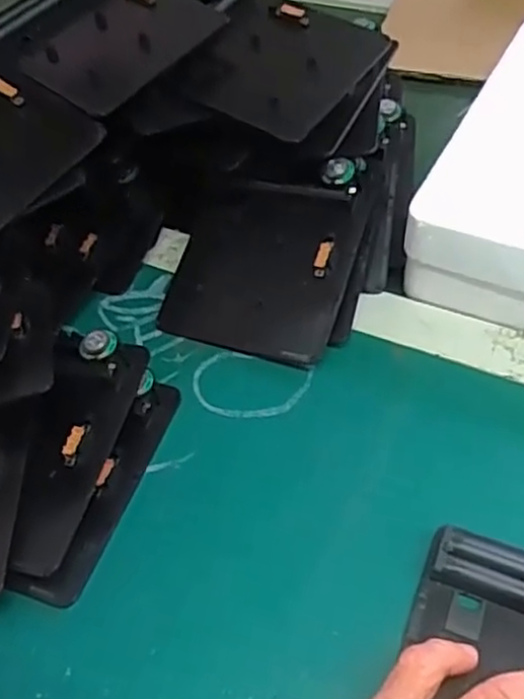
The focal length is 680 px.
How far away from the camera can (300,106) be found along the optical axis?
1.323 feet

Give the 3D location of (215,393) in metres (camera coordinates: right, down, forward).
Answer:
(-0.027, 0.025, 0.396)

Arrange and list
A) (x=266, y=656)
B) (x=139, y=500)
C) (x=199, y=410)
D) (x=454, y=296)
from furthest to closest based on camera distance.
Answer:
(x=454, y=296), (x=199, y=410), (x=139, y=500), (x=266, y=656)

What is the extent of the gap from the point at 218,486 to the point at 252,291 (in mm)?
131

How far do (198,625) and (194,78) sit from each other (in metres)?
0.315

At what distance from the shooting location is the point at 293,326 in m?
0.412

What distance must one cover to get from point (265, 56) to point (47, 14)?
0.150 meters

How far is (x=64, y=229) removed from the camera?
0.443 meters

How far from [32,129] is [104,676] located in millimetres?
291

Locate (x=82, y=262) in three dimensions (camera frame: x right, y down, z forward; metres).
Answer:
(-0.117, -0.057, 0.445)

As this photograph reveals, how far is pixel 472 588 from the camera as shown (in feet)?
0.988

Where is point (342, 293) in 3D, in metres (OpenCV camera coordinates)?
(0.048, -0.033, 0.408)

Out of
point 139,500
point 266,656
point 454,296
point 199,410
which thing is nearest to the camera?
point 266,656

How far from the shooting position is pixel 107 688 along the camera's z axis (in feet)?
0.963

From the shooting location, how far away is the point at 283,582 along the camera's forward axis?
0.322 metres

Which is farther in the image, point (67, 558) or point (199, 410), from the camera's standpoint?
point (199, 410)

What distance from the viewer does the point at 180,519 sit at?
34.2 cm

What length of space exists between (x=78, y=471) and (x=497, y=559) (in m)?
0.203

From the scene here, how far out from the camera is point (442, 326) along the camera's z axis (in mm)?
421

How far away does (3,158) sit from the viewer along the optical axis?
380mm

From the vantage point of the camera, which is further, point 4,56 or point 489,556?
point 4,56

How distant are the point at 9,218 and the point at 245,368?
0.509 feet

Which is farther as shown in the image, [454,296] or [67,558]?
[454,296]
